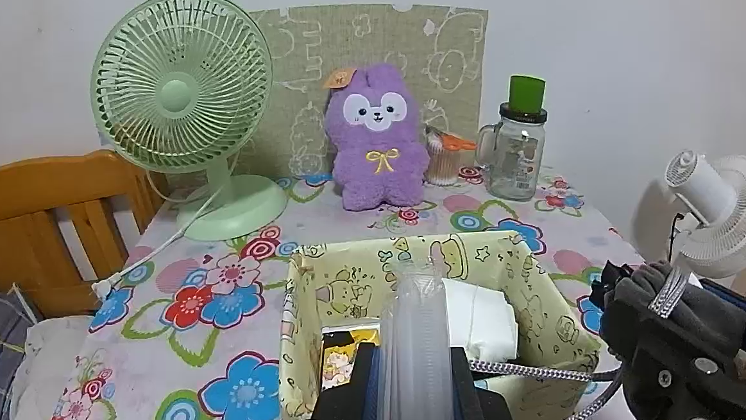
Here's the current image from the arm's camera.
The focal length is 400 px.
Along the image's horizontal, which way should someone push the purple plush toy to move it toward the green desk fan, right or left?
left

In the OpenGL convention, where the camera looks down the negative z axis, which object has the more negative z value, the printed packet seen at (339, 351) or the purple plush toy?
the purple plush toy

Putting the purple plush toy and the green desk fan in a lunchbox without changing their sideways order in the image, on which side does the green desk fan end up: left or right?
left

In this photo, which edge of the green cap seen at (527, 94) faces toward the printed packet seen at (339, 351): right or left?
left

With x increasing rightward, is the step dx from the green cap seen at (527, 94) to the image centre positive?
no

